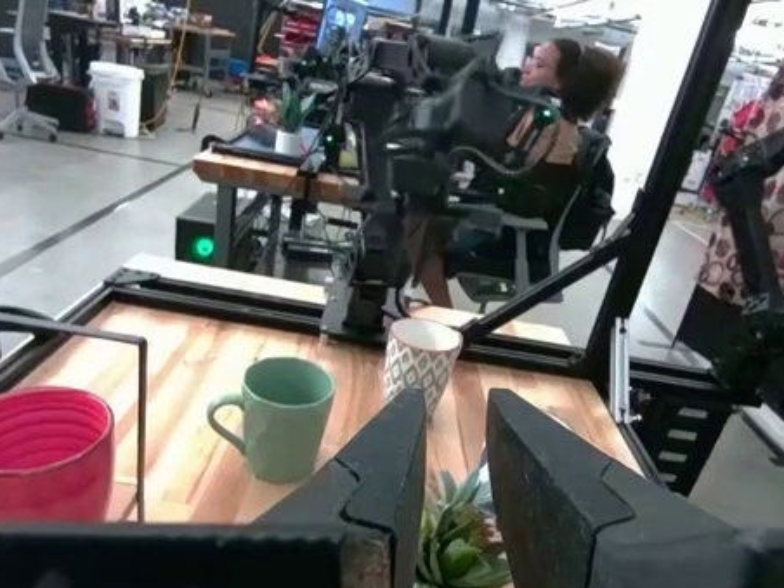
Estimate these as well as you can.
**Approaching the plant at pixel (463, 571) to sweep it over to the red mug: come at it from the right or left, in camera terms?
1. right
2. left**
1

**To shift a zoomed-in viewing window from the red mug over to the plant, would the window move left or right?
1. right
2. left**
1

